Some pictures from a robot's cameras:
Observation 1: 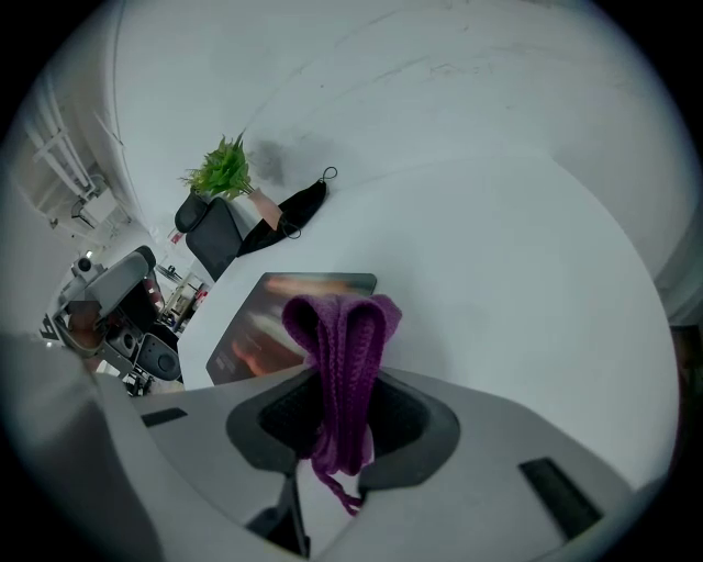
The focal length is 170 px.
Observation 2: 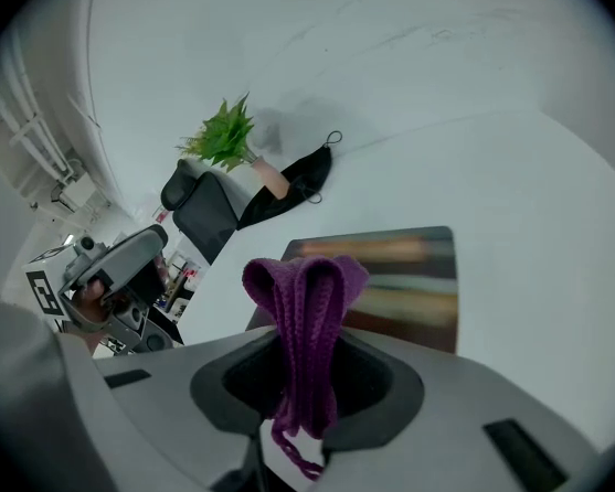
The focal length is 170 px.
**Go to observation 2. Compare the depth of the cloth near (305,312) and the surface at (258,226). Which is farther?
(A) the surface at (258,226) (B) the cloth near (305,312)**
A

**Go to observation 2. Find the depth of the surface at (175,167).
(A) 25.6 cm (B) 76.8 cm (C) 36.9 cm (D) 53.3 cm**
B

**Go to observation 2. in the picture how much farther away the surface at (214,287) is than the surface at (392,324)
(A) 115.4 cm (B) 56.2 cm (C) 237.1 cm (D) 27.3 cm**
D

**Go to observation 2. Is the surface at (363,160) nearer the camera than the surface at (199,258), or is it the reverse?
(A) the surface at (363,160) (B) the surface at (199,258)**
A

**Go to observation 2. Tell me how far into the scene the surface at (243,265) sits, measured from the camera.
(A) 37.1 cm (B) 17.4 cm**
A

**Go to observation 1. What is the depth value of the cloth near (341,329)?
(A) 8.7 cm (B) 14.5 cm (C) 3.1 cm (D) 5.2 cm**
A

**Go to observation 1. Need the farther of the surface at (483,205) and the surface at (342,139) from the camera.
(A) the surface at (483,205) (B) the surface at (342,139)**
B

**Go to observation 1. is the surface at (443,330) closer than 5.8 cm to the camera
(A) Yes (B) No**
B

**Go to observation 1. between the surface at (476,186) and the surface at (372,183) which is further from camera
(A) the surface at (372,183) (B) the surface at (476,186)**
A

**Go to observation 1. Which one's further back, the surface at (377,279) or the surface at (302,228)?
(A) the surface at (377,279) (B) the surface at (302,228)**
B

